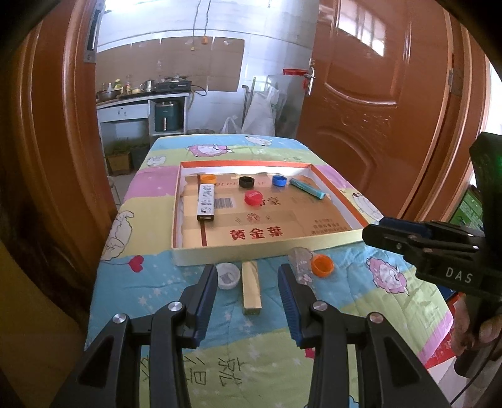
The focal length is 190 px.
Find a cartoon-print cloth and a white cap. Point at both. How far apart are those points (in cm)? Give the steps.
Cartoon-print cloth: at (150, 219), depth ≈ 26.3 cm
White cap: at (227, 275), depth ≈ 20.5 cm
Gap in the image plane ≈ 13.9 cm
Depth gap = 26.3 - 20.5 = 5.8 cm
Total distance = sqrt(gap in the image plane^2 + depth gap^2) = sqrt(13.9^2 + 5.8^2) = 15.1 cm
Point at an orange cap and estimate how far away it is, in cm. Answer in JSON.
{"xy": [322, 265], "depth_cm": 23.3}
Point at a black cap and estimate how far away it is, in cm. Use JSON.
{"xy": [246, 181], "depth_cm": 37.7}
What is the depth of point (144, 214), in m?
0.269
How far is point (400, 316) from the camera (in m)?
0.179
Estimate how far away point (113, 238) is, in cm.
22.0
